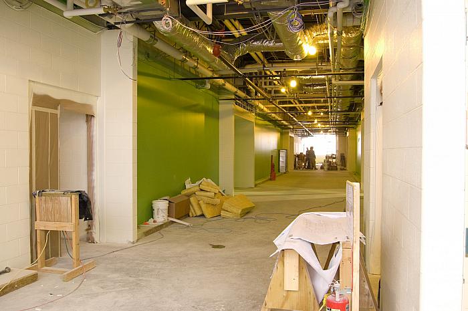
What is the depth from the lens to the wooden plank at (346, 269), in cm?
259.4
